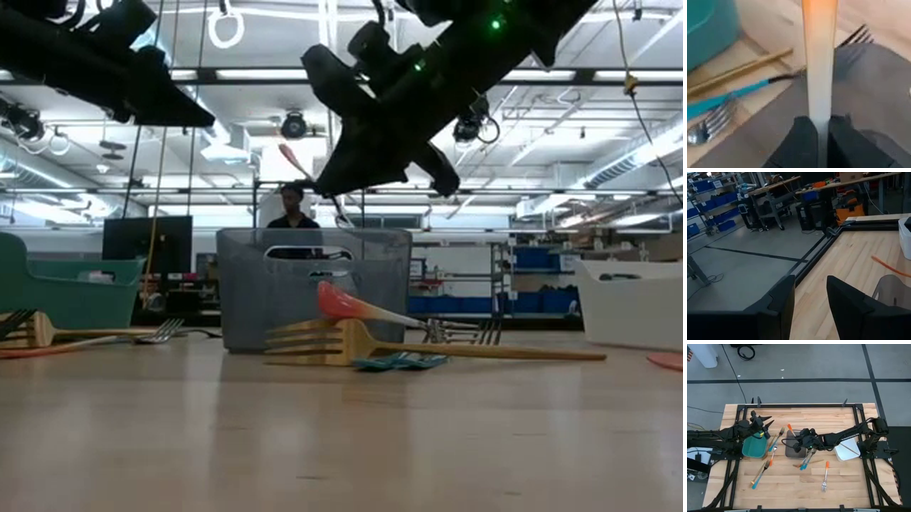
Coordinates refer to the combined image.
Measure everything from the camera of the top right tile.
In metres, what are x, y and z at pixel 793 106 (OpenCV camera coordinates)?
(-0.005, 0.018, 0.288)

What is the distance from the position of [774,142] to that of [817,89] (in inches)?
6.69

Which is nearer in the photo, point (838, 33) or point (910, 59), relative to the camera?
point (910, 59)

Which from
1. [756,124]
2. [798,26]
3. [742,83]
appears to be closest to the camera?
[756,124]

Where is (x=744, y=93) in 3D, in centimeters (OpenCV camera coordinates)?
(-4.8, 0.8, 30.6)

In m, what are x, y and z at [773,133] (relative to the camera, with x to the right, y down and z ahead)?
(-0.020, 0.038, 0.277)

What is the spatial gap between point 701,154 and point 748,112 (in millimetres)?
50

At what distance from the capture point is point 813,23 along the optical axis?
108mm

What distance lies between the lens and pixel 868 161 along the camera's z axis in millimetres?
77

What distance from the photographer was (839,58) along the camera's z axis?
30.7cm

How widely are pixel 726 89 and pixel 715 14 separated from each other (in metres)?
0.067

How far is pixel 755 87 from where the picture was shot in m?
0.304

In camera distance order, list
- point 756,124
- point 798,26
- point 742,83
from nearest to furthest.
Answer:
point 756,124
point 742,83
point 798,26

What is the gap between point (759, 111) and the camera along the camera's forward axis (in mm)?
292

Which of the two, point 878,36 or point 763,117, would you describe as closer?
point 763,117

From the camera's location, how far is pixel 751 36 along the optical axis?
34.7cm

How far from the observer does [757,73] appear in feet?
1.039

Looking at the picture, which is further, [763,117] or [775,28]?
[775,28]

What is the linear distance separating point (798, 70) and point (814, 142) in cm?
22.3

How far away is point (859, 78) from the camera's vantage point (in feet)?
0.954

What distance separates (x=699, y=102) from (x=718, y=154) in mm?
58

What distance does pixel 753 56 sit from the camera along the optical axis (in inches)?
13.02

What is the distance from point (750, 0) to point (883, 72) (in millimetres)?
173
